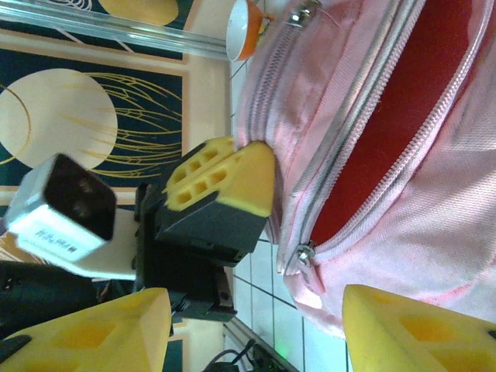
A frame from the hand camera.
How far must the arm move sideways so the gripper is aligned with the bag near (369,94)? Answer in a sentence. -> Seen from the wrist camera, the bag near (369,94) is offset from the fingertips by 5.0 centimetres right.
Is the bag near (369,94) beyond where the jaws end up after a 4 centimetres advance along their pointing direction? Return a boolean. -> True
